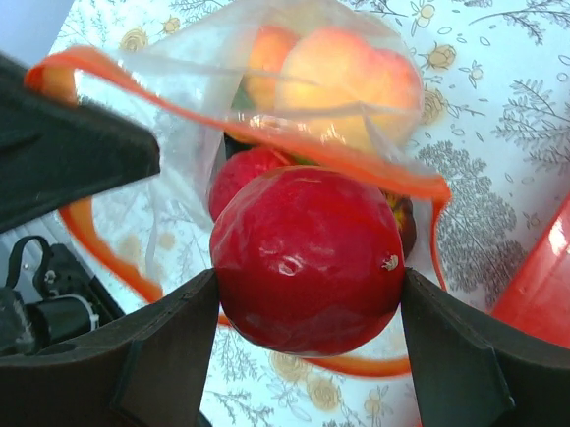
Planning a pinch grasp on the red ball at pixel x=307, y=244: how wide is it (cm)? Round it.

I'd say 6 cm.

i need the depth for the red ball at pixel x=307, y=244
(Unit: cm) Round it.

12 cm or so.

